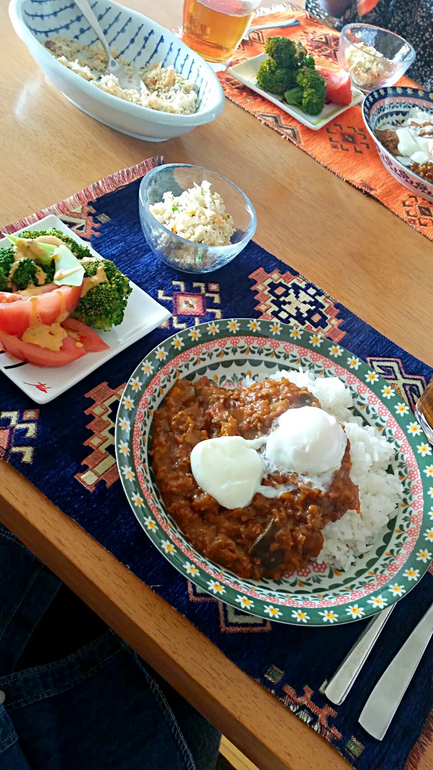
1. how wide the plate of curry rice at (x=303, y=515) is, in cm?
23.4
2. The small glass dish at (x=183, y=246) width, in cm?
10.1
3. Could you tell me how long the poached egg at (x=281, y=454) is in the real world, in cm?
10.2
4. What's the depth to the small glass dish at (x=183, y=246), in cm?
61.1
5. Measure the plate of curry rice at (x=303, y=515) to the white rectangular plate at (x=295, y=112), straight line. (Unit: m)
0.512
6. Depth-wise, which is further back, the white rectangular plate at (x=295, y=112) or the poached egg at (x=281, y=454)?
white rectangular plate
